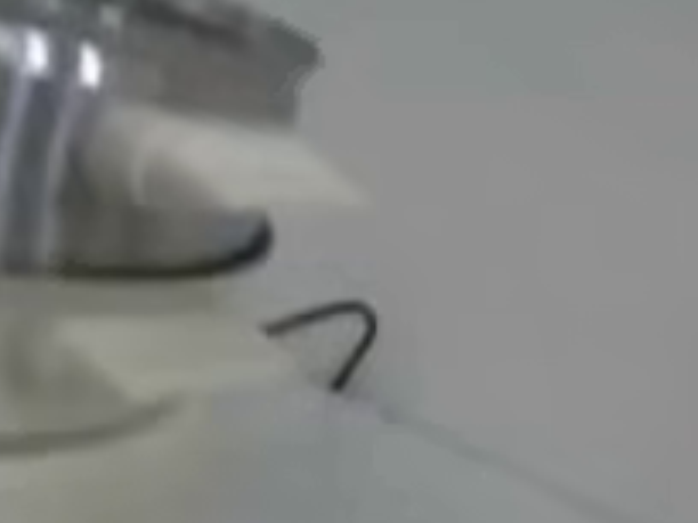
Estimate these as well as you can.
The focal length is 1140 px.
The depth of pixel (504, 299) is 68.0 centimeters.
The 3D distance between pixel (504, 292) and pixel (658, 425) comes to 12.1 centimeters.
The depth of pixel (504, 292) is 67.9 centimeters.
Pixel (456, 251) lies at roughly 69.0 centimeters from the camera.
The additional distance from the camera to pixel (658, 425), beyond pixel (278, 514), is 9.9 centimeters.
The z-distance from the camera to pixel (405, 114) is 69.6 centimeters.
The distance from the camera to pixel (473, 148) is 68.0 centimeters.
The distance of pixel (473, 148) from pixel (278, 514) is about 25.5 centimeters.
